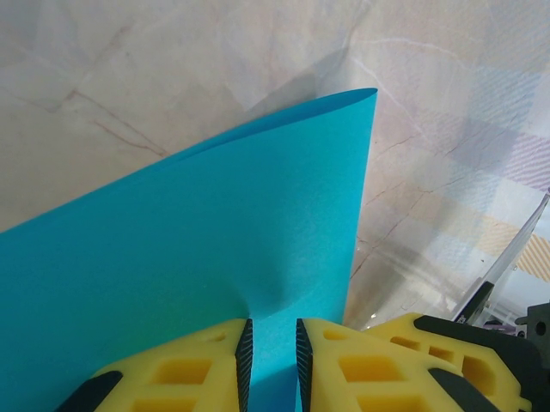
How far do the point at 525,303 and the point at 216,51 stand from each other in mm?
817

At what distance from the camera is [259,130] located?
64mm

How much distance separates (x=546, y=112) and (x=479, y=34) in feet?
0.605

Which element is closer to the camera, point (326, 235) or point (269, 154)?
point (269, 154)

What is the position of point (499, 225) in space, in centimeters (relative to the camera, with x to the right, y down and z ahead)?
(21.7, 1.7, 31.6)

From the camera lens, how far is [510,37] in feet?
0.442

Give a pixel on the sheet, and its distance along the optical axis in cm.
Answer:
[216,233], 6.6 cm

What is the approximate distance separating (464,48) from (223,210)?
0.103 metres

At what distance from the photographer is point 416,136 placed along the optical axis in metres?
0.115

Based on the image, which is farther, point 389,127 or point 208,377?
point 389,127

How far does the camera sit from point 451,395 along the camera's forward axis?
0.054m

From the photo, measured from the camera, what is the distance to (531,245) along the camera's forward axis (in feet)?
1.968

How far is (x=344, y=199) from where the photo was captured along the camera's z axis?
0.090 meters

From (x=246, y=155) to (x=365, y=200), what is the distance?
2.34 inches

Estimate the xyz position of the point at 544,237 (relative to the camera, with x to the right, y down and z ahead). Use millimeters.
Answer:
(475, 52, 578)

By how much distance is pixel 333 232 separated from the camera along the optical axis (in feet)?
0.311

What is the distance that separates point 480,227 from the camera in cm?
25.8
